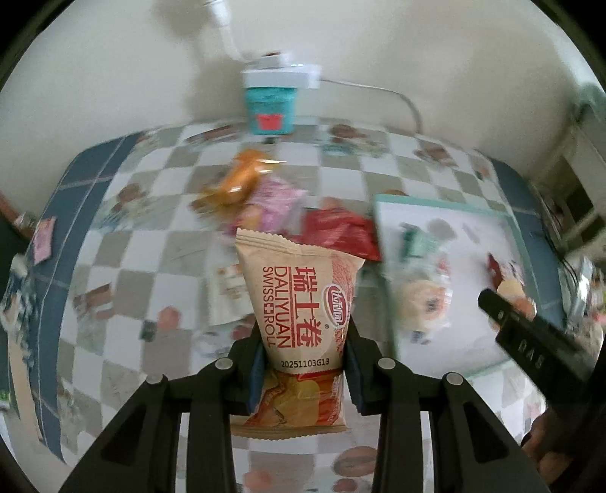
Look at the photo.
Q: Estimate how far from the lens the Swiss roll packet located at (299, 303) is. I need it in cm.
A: Depth: 9.4 cm.
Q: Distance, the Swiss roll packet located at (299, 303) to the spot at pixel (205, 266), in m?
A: Best guess: 0.196 m.
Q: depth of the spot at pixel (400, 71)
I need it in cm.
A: 28.7 cm.
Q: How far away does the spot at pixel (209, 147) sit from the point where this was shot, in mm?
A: 346 mm from the camera.
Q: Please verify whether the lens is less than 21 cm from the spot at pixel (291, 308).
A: yes
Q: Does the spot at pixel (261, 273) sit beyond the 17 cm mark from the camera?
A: no
